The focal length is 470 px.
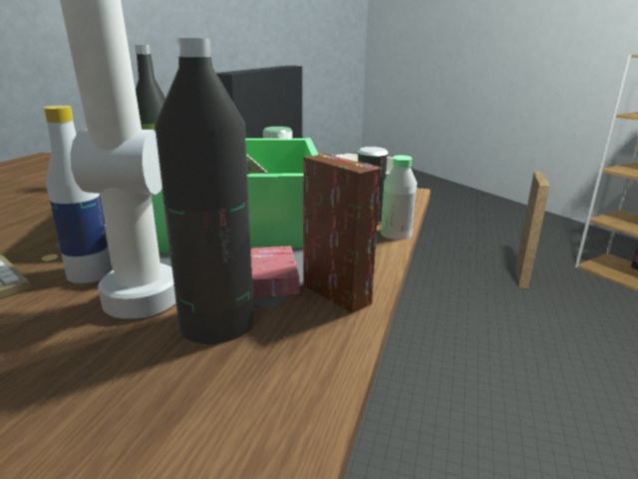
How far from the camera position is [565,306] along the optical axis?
6.648 feet

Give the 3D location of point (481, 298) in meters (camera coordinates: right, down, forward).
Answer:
(0.727, 0.264, 2.081)

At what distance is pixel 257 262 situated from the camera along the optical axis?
2.100ft

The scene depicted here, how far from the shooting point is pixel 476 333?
1.828 metres

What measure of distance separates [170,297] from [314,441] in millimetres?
276

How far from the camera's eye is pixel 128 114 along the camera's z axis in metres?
0.491

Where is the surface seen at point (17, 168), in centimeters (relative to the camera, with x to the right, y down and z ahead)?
(-78.3, -18.5, 121.2)

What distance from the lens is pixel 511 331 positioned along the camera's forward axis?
1844mm

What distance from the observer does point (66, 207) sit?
23.60 inches

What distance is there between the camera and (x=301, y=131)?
2.659m

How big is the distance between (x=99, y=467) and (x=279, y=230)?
0.438 m

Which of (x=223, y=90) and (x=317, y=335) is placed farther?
(x=317, y=335)

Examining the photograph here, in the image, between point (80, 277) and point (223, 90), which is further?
point (80, 277)

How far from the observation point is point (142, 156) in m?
0.493

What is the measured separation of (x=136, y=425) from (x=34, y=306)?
0.277 metres

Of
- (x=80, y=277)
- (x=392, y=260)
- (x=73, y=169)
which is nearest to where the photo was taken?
(x=73, y=169)

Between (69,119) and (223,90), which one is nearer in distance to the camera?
(223,90)

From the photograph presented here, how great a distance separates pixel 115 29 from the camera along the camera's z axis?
45.6cm

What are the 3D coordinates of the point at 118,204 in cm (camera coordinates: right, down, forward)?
(-22.4, -3.9, 52.0)

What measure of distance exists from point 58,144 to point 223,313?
30.8 centimetres

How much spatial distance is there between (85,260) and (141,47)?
19.88 inches

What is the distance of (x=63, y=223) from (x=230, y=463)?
407mm

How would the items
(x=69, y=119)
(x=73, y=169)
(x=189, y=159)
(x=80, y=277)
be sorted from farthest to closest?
1. (x=80, y=277)
2. (x=69, y=119)
3. (x=73, y=169)
4. (x=189, y=159)
